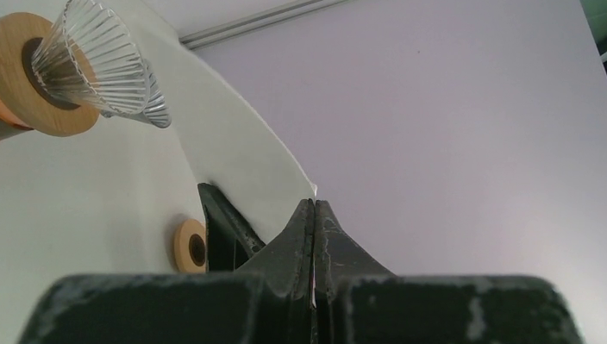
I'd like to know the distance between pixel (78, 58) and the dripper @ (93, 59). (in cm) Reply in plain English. Going straight from pixel (78, 58) to the dripper @ (93, 59) covers 1 centimeter.
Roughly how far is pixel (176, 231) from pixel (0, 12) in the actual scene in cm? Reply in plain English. The distance of pixel (176, 231) from pixel (0, 12) is about 40 centimeters.
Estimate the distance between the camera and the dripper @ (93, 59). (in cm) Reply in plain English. Relative to the camera, the dripper @ (93, 59) sits at a depth of 32 centimeters.
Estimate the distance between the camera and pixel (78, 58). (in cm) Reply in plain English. Pixel (78, 58) sits 32 centimeters from the camera.
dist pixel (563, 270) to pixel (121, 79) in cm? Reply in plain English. A straight line from pixel (563, 270) to pixel (121, 79) would be 89 centimeters long.
